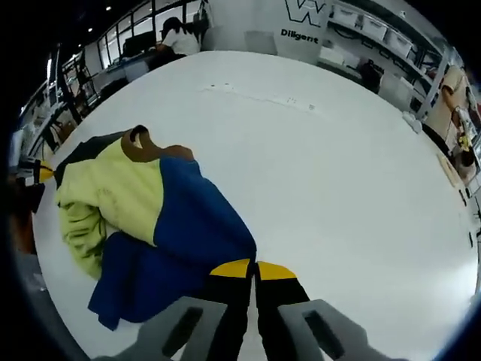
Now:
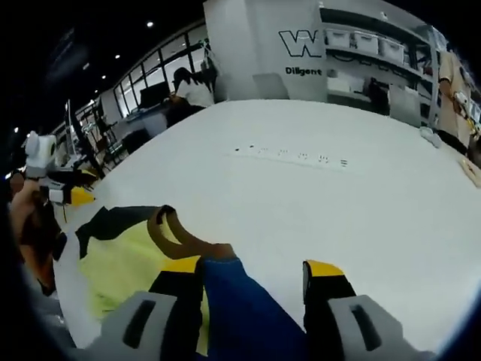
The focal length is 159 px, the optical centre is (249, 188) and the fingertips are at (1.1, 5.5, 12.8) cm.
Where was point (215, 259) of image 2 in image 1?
[175, 156]
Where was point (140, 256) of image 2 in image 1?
[112, 167]
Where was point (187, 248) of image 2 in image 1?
[153, 152]
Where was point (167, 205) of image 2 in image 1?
[141, 125]
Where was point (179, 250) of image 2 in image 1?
[146, 156]
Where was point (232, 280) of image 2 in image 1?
[188, 177]
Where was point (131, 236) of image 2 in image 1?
[106, 154]
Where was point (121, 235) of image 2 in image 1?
[96, 156]
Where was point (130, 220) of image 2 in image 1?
[106, 143]
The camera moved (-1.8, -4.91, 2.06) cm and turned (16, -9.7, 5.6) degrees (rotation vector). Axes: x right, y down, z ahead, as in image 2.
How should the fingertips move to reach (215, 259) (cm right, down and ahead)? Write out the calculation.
In image 1: (175, 156)
Lens distortion: too large to triangulate
Estimated depth ≈ 15.4 cm
Right of the camera ≈ -3.6 cm
Down from the camera ≈ 7.4 cm
Offset = (right, down, depth) − fingertips = (-3.6, 7.4, 15.4) − (1.1, 5.5, 12.8) = (-4.7, 1.9, 2.6) cm
Would closing now pinch that exact spot? no
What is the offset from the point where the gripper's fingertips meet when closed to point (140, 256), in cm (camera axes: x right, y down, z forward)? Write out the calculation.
In image 1: (112, 167)
Lens distortion: too large to triangulate
Estimated depth ≈ 16.6 cm
Right of the camera ≈ -14.9 cm
Down from the camera ≈ 9.2 cm
Offset = (right, down, depth) − fingertips = (-14.9, 9.2, 16.6) − (1.1, 5.5, 12.8) = (-16.0, 3.7, 3.8) cm
Would closing now pinch that exact spot? no
